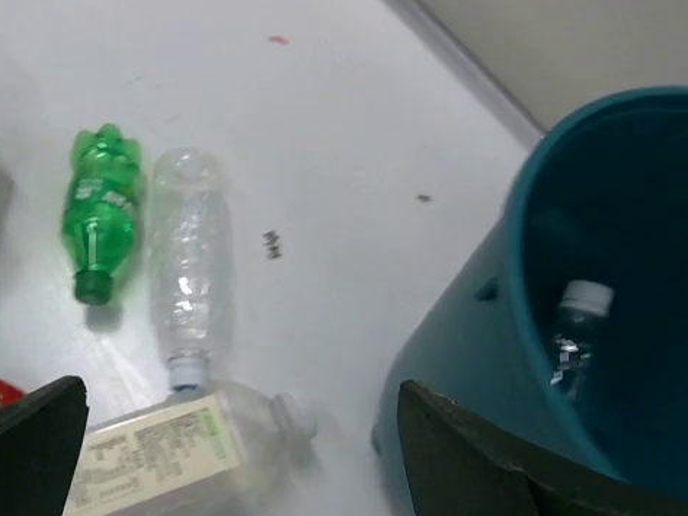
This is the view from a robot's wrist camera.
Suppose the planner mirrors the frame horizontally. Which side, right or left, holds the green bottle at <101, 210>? Right
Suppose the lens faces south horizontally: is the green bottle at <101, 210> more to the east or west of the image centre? East
